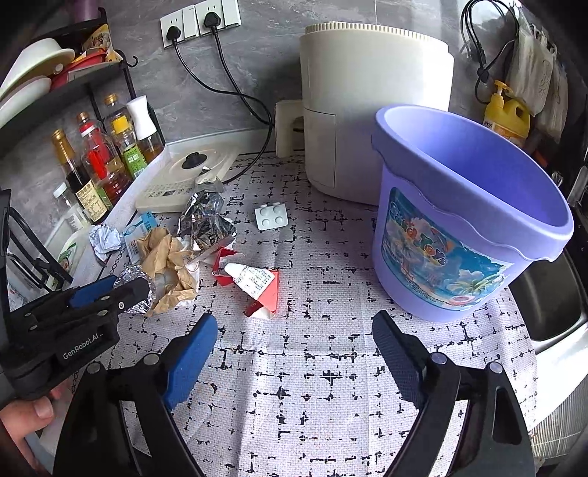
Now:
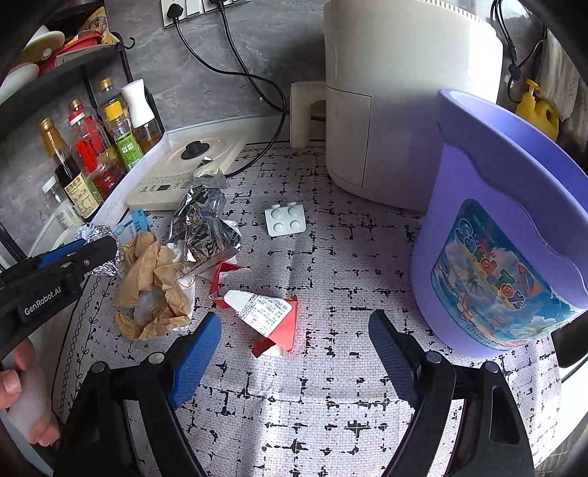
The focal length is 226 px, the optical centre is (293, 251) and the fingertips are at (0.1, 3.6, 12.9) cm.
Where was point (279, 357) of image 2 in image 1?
[266, 319]
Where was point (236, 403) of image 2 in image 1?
[233, 358]
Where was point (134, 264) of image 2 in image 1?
[150, 253]
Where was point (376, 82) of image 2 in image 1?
[340, 103]
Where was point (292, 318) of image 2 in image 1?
[275, 286]
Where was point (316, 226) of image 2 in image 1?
[297, 221]
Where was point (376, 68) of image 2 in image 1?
[339, 91]
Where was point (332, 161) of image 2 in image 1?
[310, 169]
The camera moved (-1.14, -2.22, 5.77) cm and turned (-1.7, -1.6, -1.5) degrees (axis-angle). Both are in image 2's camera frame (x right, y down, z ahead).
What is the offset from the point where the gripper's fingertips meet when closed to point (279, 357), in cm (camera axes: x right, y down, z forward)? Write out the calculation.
Same point in image 1: (266, 319)
Lens distortion: too large to triangulate
Depth by eye ≈ 16.7 cm
Right of the camera ≈ -1.1 cm
Down from the camera ≈ 8.5 cm
Offset = (right, down, depth) − fingertips = (-1.1, 8.5, 16.7) − (0.1, 3.6, 12.9) = (-1.2, 4.9, 3.8) cm
Would closing now pinch that exact spot? no
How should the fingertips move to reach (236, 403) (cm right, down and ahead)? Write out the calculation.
Same point in image 1: (233, 358)
Lens distortion: too large to triangulate
Depth by eye ≈ 14.4 cm
Right of the camera ≈ -4.5 cm
Down from the camera ≈ 11.9 cm
Offset = (right, down, depth) − fingertips = (-4.5, 11.9, 14.4) − (0.1, 3.6, 12.9) = (-4.6, 8.3, 1.5) cm
Would closing now pinch that exact spot? no
